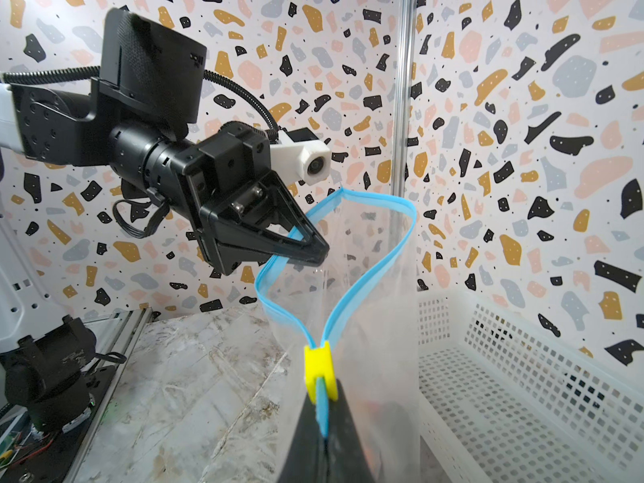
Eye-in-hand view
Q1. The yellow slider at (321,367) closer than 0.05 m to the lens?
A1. nope

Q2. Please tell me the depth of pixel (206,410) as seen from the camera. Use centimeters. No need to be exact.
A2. 43

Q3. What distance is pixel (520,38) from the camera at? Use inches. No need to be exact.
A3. 19

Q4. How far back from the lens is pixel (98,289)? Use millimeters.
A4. 666

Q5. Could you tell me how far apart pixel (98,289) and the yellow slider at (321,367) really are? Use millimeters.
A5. 797

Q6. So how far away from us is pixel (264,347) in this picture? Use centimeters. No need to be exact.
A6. 56

